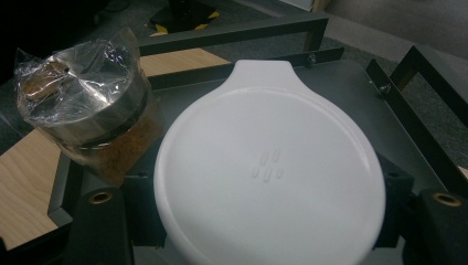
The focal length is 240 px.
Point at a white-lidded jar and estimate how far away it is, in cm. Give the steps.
Pixel: (269, 177)
Edge pixels: (156, 162), (379, 162)
Span in the image = 379 - 156 = 223 px
True span ~ 7.4 cm
Depth = focal length * true span / span in the image = 240 * 7.4 / 223 = 8.0 cm
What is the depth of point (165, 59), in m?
0.526
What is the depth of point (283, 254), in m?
0.069
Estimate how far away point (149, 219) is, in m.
0.080
